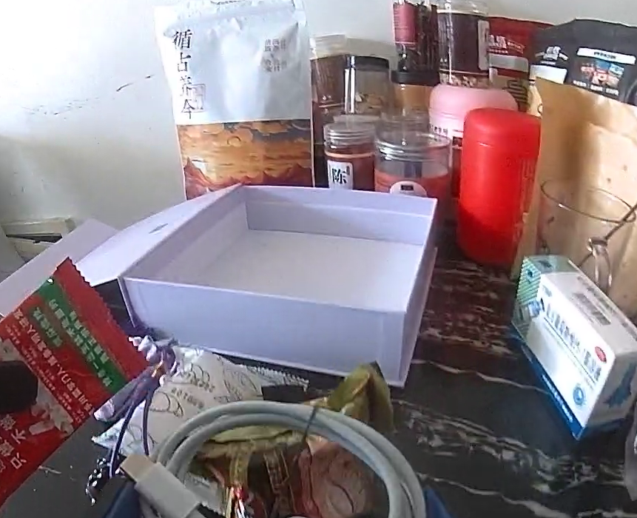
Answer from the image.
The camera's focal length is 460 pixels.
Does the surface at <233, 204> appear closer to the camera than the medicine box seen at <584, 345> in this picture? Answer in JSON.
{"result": false}
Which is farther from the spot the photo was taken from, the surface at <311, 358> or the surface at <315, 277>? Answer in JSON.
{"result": "surface at <315, 277>"}
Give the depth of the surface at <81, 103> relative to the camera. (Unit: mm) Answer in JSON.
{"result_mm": 808}
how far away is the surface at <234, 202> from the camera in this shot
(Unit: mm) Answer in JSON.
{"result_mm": 511}
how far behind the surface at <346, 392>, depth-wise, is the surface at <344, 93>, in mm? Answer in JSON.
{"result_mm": 410}
